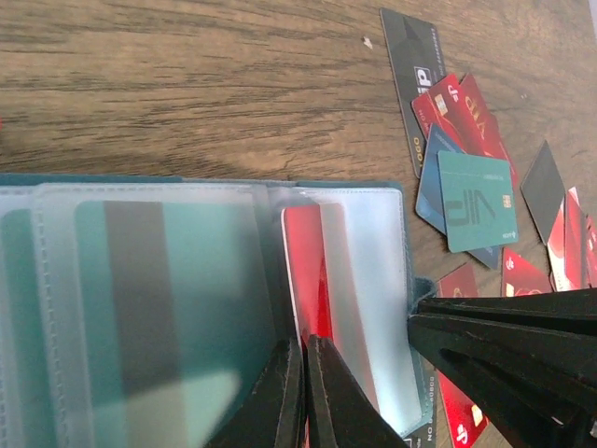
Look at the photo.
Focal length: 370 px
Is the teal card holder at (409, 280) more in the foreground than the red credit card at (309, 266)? no
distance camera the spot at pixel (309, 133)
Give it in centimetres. It's about 13.7 cm away.
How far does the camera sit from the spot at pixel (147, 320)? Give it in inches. Its depth is about 3.1 in.
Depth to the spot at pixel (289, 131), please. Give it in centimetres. 13.1 cm from the camera.
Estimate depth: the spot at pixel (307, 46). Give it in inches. It's 5.6 in away.
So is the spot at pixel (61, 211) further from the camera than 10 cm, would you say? no
